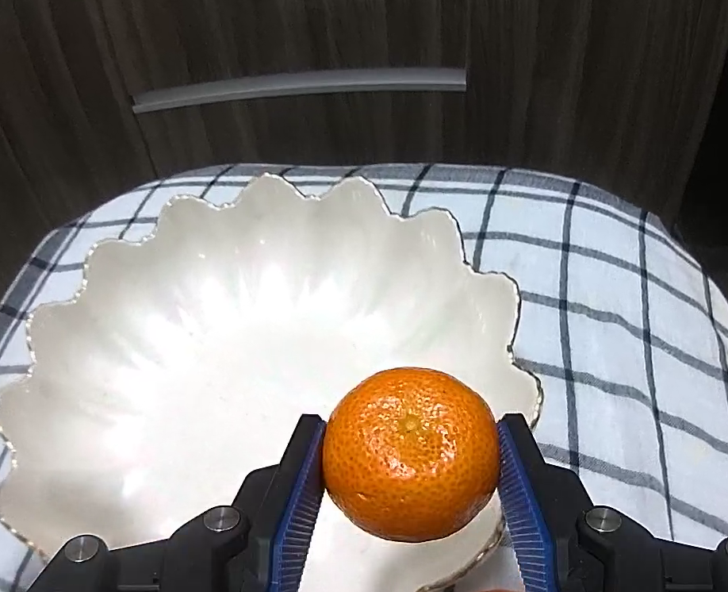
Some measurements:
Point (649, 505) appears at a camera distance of 19.8 centimetres.
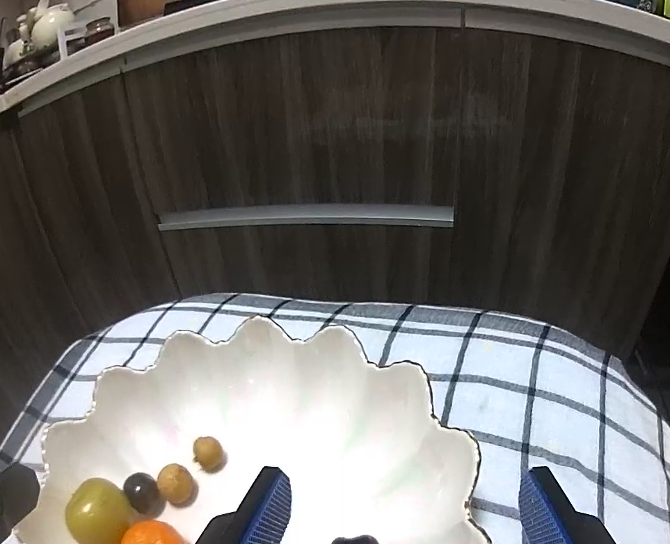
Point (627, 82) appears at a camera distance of 50.5 centimetres.
